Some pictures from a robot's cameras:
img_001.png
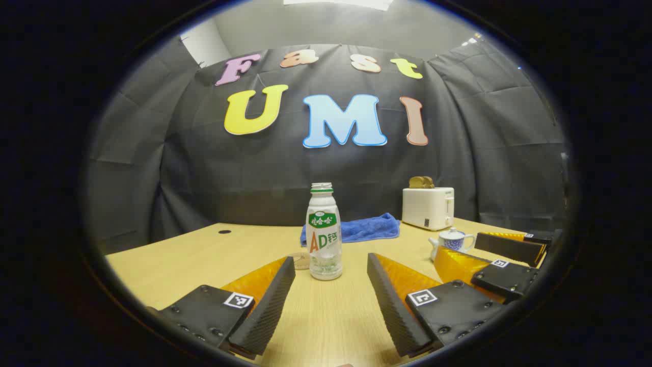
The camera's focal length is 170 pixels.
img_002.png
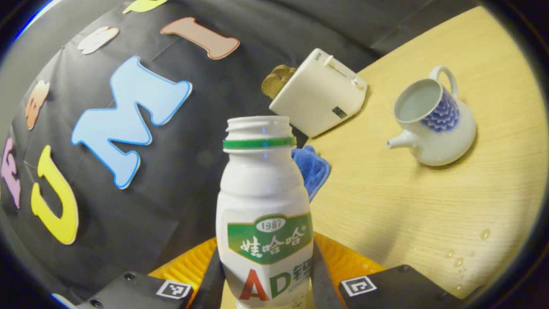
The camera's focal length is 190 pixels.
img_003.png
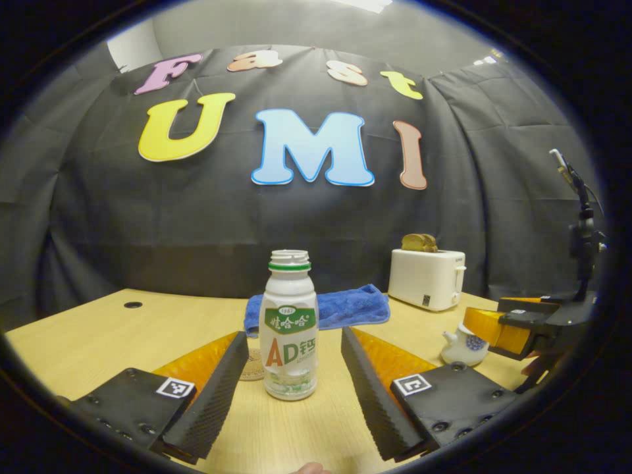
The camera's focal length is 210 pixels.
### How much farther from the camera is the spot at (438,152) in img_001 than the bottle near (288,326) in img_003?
571 millimetres

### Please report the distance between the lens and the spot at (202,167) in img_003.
541 millimetres

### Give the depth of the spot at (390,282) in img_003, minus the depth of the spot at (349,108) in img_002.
284 millimetres

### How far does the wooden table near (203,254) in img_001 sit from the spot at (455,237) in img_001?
651 millimetres

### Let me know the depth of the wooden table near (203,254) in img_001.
339 millimetres

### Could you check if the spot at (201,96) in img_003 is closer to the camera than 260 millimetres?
no

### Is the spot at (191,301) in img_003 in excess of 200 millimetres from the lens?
yes

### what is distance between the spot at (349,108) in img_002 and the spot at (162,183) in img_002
511 millimetres

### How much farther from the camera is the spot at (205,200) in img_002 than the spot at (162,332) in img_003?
175 millimetres

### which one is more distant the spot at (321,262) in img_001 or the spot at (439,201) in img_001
the spot at (439,201) in img_001

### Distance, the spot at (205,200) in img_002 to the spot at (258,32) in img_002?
699 millimetres

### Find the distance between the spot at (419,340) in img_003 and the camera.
347 millimetres

